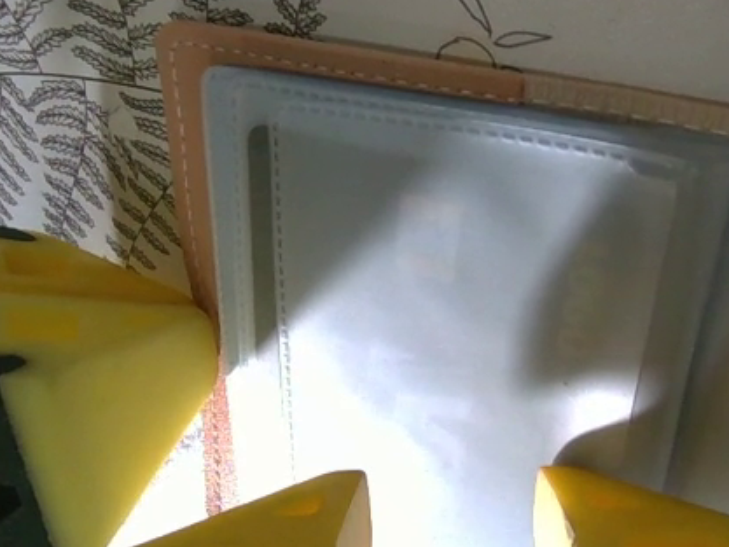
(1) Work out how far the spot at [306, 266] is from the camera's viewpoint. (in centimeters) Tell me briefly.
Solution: Roughly 10.9 centimetres.
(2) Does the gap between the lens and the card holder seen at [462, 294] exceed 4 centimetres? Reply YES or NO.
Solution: YES
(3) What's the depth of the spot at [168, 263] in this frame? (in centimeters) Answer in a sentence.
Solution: The camera is 13.4 centimetres from the spot at [168, 263].
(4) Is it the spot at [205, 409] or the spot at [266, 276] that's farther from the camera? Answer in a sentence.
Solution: The farther one is the spot at [205, 409].
